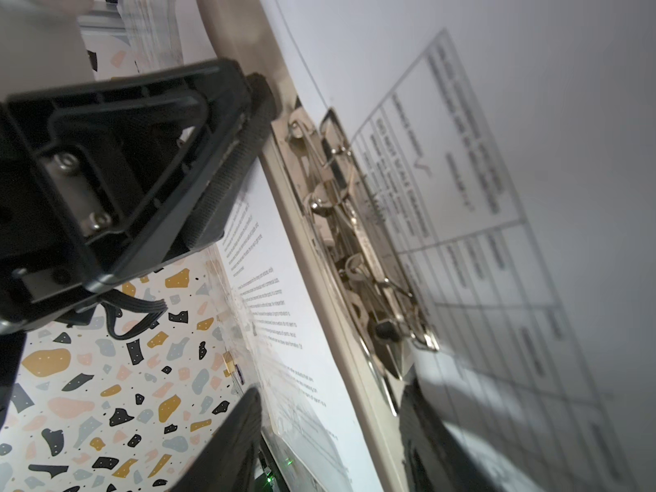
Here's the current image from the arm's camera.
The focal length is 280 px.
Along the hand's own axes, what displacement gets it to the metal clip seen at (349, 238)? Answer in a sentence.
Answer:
Seen from the gripper's frame, the fingertips reach the metal clip seen at (349, 238) by moving 0.7 cm to the right, 4.7 cm up and 2.3 cm forward.
